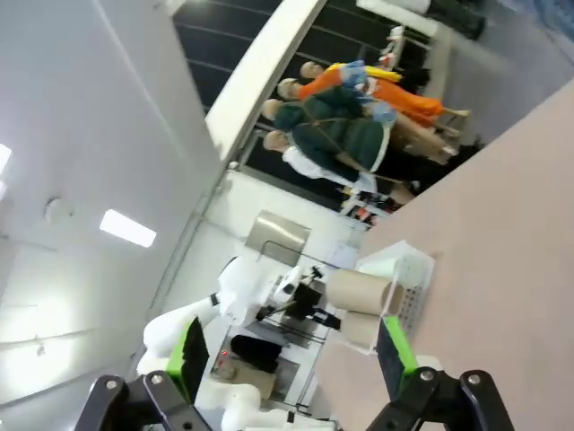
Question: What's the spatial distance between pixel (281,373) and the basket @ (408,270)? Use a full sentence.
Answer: Measured point to point, pixel (281,373) and the basket @ (408,270) are 401.7 centimetres apart.

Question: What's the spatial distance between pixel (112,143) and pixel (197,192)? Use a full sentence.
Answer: Measured point to point, pixel (112,143) and pixel (197,192) are 200.0 centimetres apart.

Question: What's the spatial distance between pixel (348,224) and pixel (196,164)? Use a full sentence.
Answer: Measured point to point, pixel (348,224) and pixel (196,164) are 220.6 centimetres apart.

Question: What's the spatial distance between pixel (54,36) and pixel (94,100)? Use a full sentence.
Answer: Measured point to point, pixel (54,36) and pixel (94,100) are 57.1 centimetres apart.

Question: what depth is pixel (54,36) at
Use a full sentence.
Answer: The range from the camera to pixel (54,36) is 107.8 centimetres.

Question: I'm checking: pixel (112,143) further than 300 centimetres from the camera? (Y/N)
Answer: N

